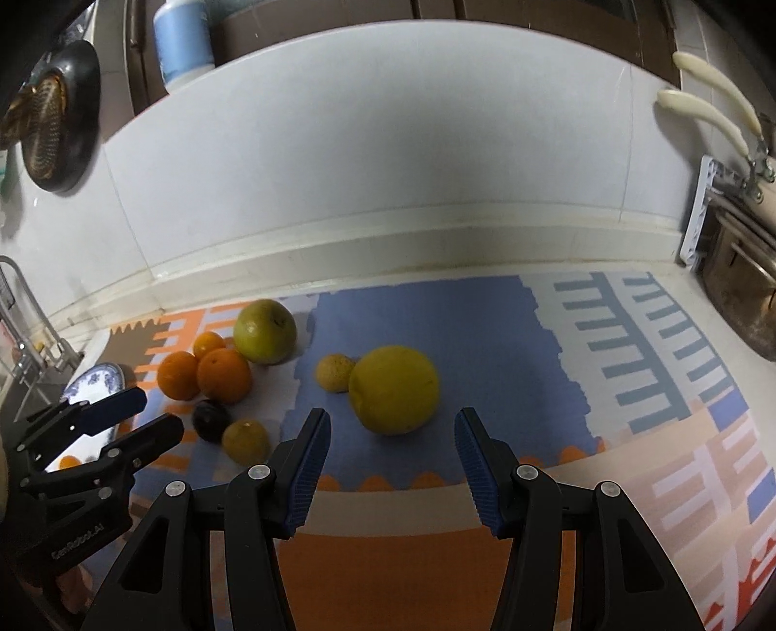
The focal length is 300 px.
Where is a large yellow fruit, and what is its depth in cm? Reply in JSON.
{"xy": [394, 382], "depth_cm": 14.3}
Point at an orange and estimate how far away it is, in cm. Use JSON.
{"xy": [224, 377], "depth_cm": 17.7}
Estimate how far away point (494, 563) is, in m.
0.104
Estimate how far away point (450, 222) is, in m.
0.268
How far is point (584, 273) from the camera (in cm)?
25.0
